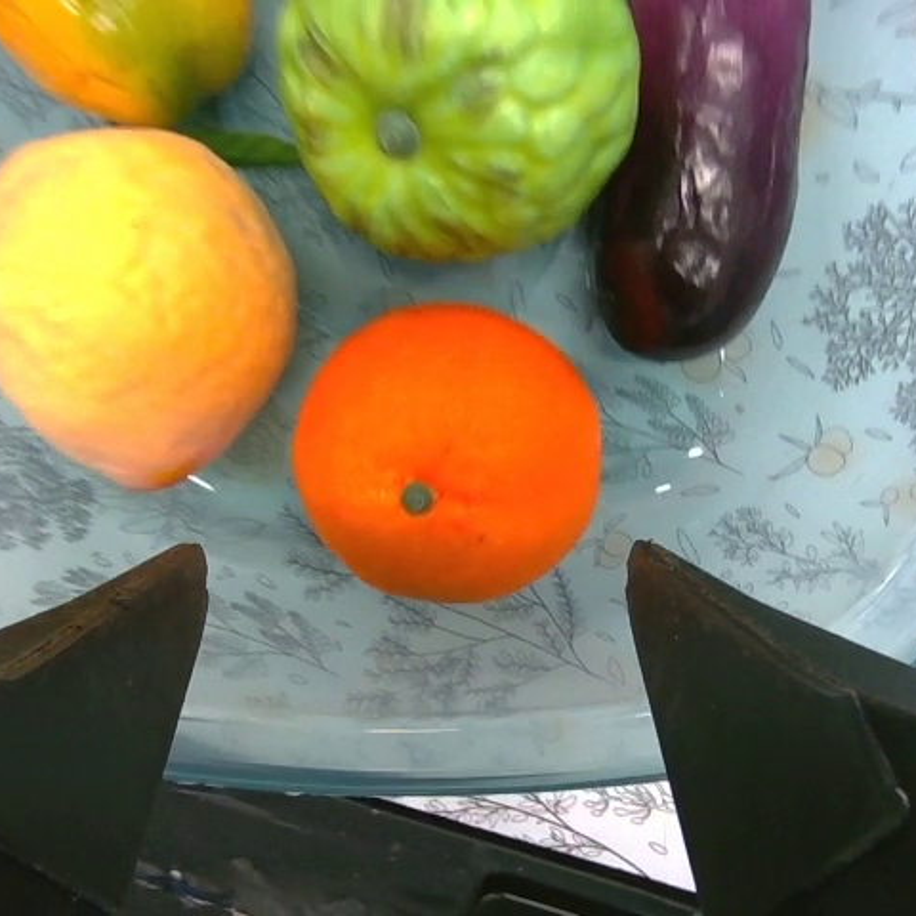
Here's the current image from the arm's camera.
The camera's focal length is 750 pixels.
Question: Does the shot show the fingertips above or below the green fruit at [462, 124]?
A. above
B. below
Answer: B

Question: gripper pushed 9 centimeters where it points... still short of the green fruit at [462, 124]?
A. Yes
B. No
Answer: B

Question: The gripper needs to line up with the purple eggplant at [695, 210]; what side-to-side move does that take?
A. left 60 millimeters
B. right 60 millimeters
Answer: B

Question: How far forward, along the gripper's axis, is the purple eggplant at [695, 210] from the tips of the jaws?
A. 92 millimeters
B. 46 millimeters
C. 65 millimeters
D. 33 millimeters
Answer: C

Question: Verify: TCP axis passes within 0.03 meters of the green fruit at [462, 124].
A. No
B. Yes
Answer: A

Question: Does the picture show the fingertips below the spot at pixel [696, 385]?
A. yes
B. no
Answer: A

